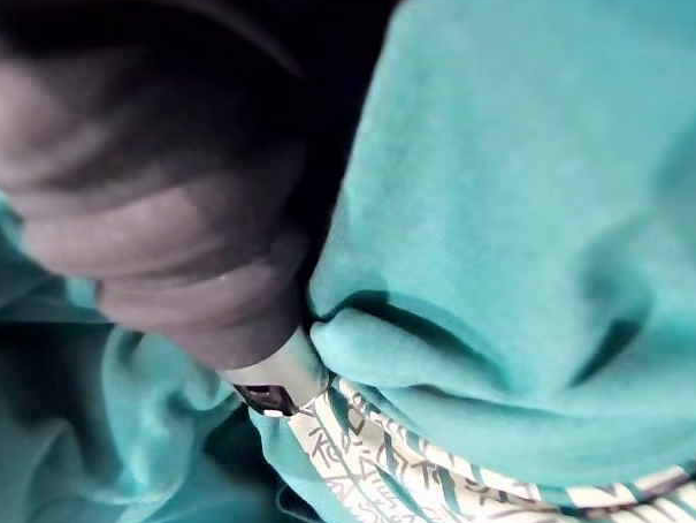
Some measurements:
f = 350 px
Can you tell if the spot at pixel x=140, y=230 is more than 0.1 m away from the camera? True or false?
false
distance camera the spot at pixel x=672, y=447
In m, please. No need to be exact.
0.07 m
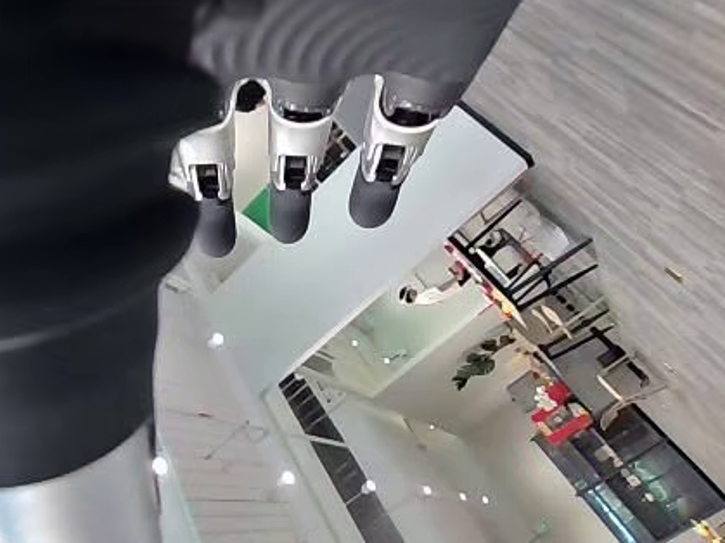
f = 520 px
Can you tell if the spot at pixel x=111, y=364 is more than 0.15 m away from the camera? True or false?
false
distance camera the spot at pixel x=402, y=154
In m, please. No need to be exact.
0.15 m
